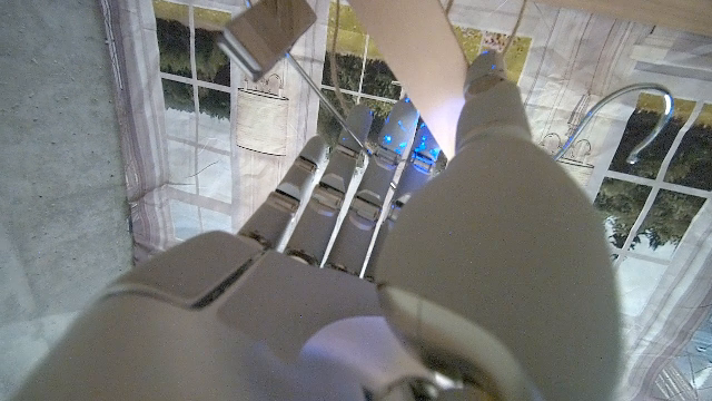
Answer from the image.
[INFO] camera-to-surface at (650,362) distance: 52.1 centimetres
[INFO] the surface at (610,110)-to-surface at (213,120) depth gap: 12.6 centimetres
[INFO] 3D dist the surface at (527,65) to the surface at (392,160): 42.8 centimetres
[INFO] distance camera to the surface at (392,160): 13.9 centimetres
